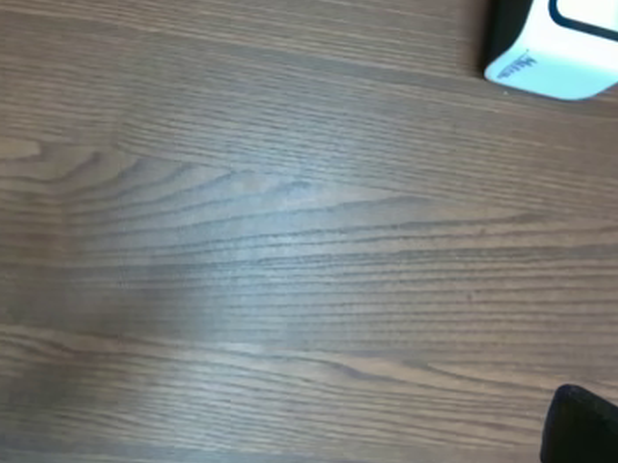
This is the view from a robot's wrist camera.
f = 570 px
depth reading for point x=437, y=393 (millimeters): 434
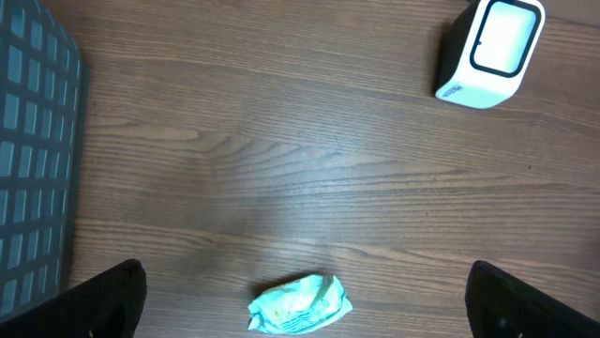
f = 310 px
depth reading for point x=319, y=60 (millimeters): 414
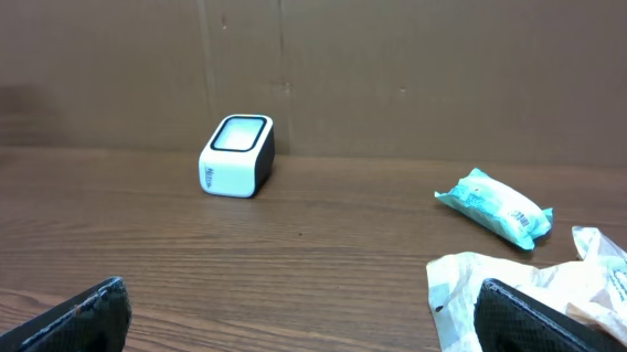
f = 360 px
depth reading for point x=424, y=64 (millimeters): 557
